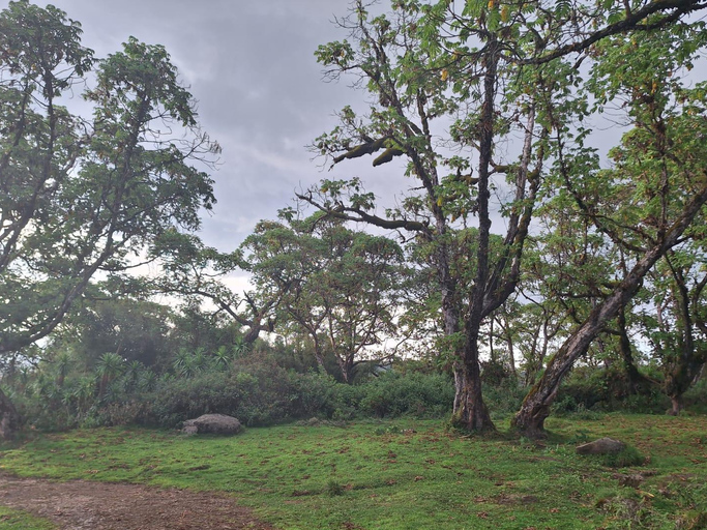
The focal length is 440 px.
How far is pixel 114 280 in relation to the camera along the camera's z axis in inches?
750

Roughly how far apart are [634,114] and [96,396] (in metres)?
19.6

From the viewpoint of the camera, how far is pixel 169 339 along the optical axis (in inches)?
939

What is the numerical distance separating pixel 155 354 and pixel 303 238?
32.0 feet

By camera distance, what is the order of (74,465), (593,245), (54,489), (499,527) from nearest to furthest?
(499,527)
(54,489)
(74,465)
(593,245)

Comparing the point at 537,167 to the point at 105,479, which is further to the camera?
the point at 537,167

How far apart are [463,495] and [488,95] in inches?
317

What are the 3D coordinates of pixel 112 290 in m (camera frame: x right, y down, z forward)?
(-10.46, 1.10, 19.20)

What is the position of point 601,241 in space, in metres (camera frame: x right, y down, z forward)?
(6.70, -0.63, 11.66)

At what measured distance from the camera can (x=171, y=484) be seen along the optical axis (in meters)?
8.45

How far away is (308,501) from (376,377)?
1673 cm

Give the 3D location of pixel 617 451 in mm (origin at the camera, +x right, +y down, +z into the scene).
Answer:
(4928, 3488, 8065)

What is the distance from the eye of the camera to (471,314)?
35.3ft

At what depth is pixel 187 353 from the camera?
2077 centimetres

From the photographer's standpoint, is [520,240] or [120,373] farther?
[120,373]

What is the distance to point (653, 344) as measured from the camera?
43.6 feet

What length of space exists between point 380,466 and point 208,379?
33.9 feet

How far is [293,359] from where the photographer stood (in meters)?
25.2

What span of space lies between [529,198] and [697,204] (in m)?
3.31

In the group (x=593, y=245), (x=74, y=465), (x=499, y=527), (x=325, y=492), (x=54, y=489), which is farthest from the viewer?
(x=593, y=245)

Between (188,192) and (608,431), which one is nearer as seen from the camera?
(608,431)

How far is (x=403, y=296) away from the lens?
23.9 m

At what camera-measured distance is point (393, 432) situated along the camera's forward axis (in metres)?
12.7
